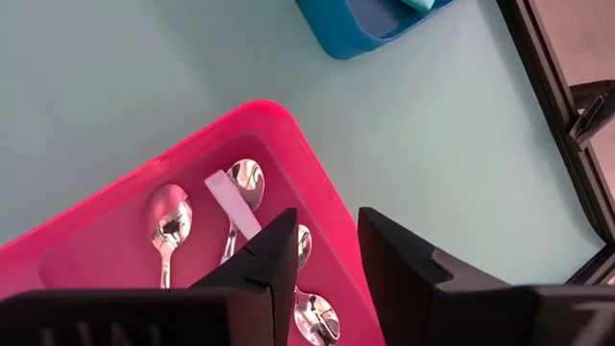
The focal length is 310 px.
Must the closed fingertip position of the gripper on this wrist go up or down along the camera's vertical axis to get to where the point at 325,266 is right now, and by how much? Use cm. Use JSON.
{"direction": "down", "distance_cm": 5.1}

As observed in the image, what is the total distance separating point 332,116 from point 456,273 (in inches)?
7.62

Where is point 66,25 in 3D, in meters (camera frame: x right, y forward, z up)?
(-0.149, 0.194, 0.094)

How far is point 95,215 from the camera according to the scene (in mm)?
195

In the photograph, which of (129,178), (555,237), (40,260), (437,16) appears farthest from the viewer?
(555,237)

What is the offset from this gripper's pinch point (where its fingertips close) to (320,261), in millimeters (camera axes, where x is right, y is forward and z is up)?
(1, 132, -47)

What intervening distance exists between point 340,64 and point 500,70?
0.161 metres

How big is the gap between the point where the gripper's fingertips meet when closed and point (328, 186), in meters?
0.068

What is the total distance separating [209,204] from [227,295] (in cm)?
19.4

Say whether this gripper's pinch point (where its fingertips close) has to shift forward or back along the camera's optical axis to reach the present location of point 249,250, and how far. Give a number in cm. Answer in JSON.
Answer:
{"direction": "back", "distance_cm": 3.5}

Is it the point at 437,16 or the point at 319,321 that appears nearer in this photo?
the point at 319,321

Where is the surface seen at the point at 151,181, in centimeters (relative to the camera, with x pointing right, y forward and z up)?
(-10.1, 20.5, -0.3)

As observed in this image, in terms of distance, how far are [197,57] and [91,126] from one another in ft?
0.268

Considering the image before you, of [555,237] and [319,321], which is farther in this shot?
[555,237]

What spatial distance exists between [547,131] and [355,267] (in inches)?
9.48

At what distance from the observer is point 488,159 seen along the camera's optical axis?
0.949ft

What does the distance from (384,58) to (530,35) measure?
14.3cm

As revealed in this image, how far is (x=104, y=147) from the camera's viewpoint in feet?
0.661

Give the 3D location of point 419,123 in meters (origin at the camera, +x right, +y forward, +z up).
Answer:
(0.097, 0.268, 0.045)

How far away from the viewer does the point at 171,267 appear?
21.2 cm

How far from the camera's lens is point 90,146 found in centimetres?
19.9

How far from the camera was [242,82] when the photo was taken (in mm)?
225

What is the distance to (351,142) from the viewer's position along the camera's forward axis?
25.0 centimetres

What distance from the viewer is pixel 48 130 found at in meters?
0.193

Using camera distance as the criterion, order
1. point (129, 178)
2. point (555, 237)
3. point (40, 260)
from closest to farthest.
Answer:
point (129, 178) < point (40, 260) < point (555, 237)

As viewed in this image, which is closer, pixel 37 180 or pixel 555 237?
pixel 37 180

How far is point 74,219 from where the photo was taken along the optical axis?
16.8 centimetres
